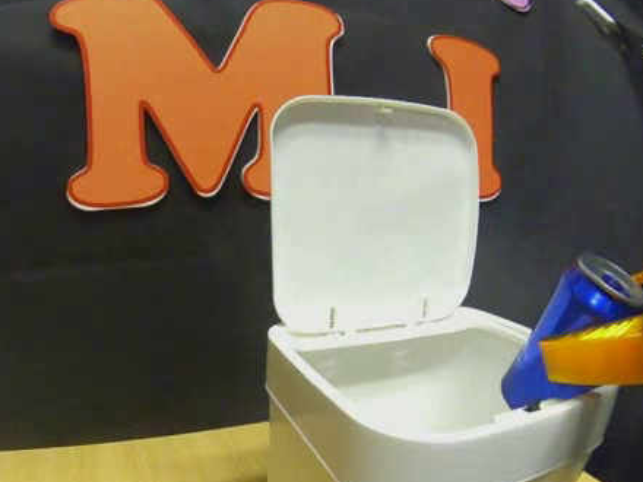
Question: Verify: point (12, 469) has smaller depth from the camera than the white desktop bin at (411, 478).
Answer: no

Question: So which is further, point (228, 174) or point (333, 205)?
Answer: point (228, 174)

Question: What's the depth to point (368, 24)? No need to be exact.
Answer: around 63 cm

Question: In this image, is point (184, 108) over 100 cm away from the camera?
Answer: no

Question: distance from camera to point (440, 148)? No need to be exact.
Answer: around 41 cm

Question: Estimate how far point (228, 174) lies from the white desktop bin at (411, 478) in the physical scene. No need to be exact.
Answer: around 44 cm

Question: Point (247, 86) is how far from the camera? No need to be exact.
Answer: around 55 cm

